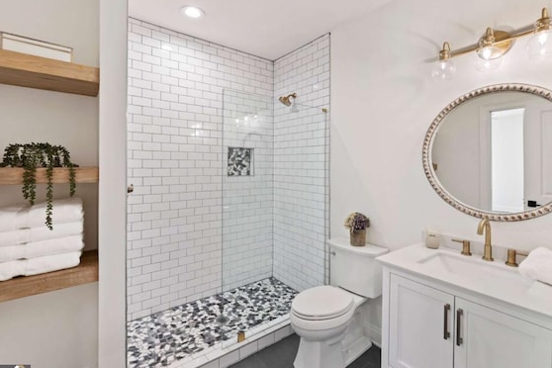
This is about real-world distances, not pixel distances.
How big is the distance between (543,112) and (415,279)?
1162 millimetres

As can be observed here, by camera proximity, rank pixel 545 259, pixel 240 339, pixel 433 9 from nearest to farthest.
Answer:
pixel 545 259, pixel 433 9, pixel 240 339

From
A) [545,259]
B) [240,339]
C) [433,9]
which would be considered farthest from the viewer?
[240,339]

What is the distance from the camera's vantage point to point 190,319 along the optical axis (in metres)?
2.50

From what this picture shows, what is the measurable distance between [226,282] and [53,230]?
5.30 ft

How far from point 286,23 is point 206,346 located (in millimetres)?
2844

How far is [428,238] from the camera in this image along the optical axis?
175cm

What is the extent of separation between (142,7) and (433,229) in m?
2.89

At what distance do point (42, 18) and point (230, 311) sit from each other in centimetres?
246

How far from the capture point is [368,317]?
2.24 meters

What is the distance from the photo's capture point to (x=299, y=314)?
1811 mm

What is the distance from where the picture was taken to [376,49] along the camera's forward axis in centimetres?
210

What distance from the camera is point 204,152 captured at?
2.78 m

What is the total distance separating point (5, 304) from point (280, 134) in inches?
91.0

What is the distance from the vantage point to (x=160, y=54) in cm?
248

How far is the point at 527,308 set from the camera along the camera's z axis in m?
1.04

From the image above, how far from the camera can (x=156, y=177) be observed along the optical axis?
2533mm

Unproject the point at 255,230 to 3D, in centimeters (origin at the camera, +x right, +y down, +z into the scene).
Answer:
(-20, 46, 263)

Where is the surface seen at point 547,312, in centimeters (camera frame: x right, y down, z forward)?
(107, 50, 100)

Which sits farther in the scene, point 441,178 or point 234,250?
point 234,250

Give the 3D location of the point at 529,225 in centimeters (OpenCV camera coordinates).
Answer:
(143, 23, 142)

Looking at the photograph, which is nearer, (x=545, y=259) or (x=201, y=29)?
(x=545, y=259)

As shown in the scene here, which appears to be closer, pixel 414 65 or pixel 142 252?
pixel 414 65
